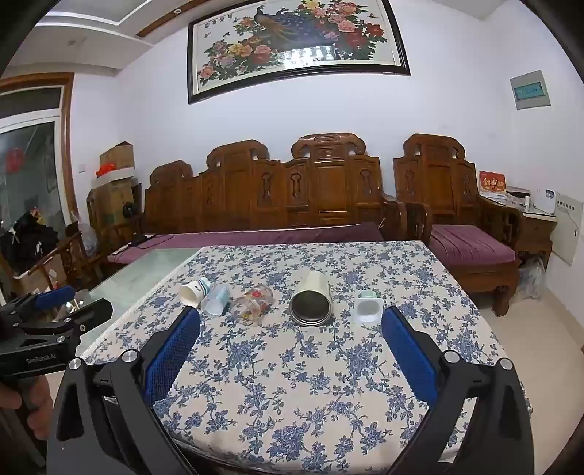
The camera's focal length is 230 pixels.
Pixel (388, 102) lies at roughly 1.270 m from the camera.
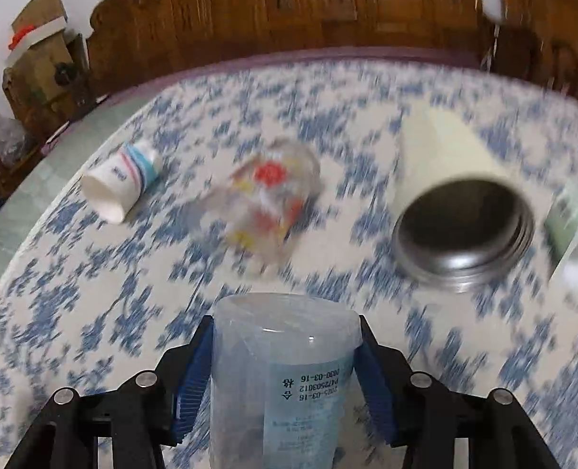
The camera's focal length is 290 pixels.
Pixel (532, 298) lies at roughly 0.155 m from the camera.
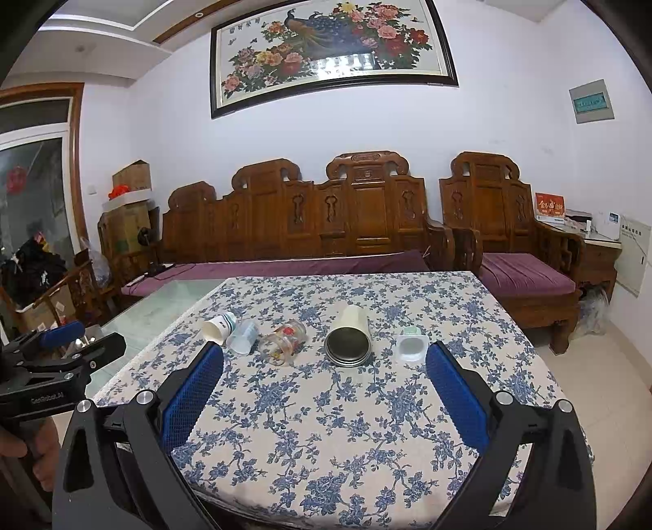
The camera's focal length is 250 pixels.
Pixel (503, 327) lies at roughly 0.496 m from the camera.
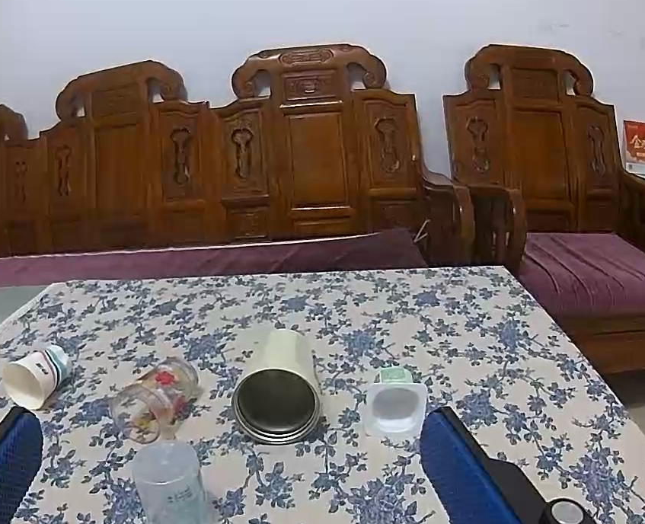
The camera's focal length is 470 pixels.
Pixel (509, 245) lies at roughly 1.019 m from the camera.
